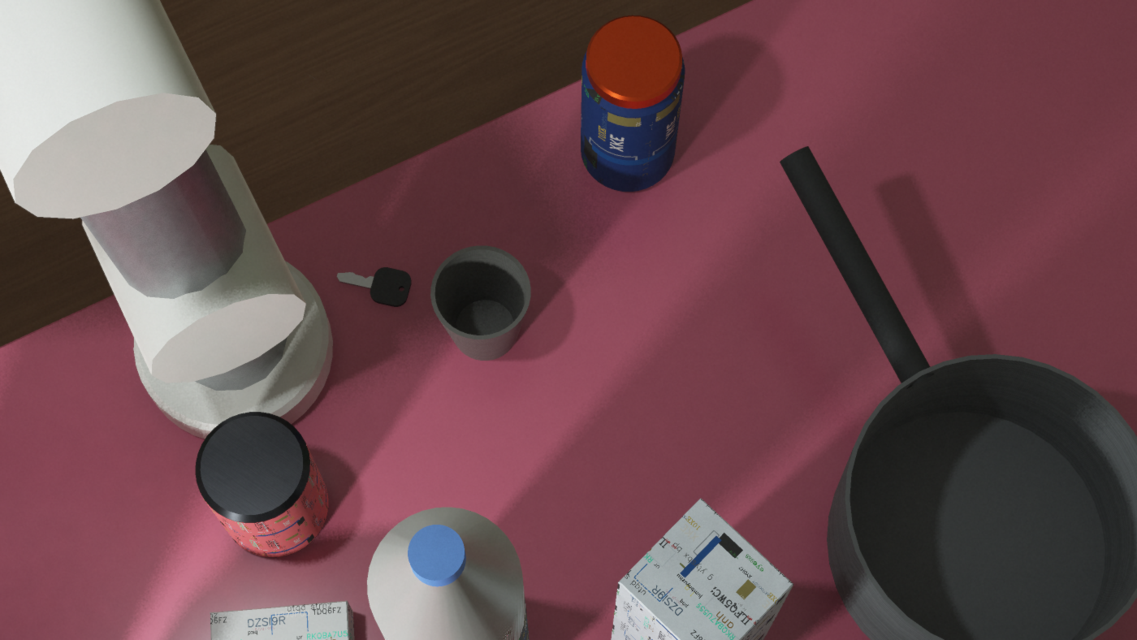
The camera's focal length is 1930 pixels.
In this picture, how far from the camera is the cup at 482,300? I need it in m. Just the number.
1.39
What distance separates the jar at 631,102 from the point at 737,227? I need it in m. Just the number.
0.17
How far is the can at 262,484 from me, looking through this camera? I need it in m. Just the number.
1.23
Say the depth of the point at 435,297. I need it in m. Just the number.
1.31
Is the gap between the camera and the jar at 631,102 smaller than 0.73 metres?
No.
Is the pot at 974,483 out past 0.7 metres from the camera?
Yes.
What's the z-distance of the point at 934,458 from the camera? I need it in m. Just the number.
1.35
